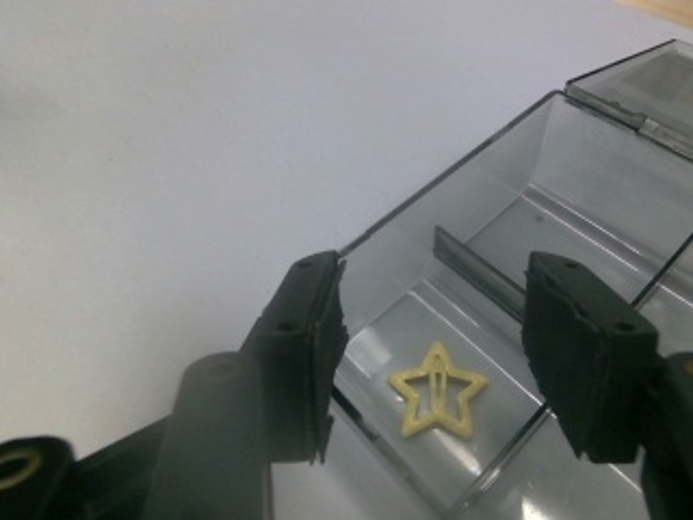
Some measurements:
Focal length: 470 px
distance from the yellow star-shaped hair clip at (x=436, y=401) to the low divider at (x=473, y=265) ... 0.044 meters.
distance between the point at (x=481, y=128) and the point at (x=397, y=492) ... 0.155 meters.
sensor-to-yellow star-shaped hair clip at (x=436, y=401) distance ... 0.141 meters.
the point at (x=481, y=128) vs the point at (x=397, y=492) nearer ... The point at (x=397, y=492).
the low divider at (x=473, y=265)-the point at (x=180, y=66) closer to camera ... The low divider at (x=473, y=265).
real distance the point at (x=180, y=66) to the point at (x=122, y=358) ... 0.178 meters.
